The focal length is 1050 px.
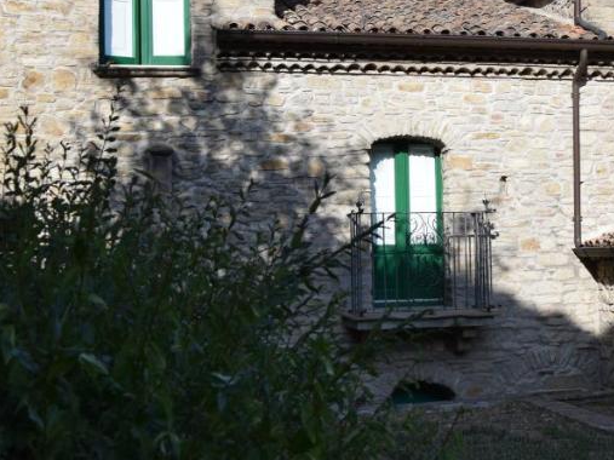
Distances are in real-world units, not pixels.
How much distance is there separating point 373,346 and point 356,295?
9.29m

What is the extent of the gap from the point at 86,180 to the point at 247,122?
871 cm

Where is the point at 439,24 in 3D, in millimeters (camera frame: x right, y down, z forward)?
(1661, -2590, 13061)

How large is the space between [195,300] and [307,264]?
0.43 meters

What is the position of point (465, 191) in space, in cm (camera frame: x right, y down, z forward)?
(199, -48, 1304)

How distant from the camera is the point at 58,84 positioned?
12.4 meters

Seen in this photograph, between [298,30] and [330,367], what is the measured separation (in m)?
9.72

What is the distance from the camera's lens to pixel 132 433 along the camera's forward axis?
2.44 metres

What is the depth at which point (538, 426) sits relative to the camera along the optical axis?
33.2ft

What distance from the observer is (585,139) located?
43.3 ft

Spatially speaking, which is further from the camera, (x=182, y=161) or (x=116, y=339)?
(x=182, y=161)

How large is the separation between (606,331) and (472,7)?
487cm

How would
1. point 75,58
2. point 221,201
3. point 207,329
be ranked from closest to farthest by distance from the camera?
point 207,329
point 221,201
point 75,58

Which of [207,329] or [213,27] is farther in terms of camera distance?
[213,27]

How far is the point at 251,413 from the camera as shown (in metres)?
2.55

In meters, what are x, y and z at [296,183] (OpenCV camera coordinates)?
(-0.11, -0.56, 12.59)

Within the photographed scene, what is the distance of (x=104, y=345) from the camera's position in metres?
2.62

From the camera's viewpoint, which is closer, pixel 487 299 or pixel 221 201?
pixel 221 201

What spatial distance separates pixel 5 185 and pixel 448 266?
9.72 m

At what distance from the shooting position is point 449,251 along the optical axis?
13000mm

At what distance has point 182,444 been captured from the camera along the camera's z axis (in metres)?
2.42

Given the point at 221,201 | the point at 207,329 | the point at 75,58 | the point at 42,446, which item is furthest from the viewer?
the point at 75,58

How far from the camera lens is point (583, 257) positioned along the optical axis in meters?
13.1
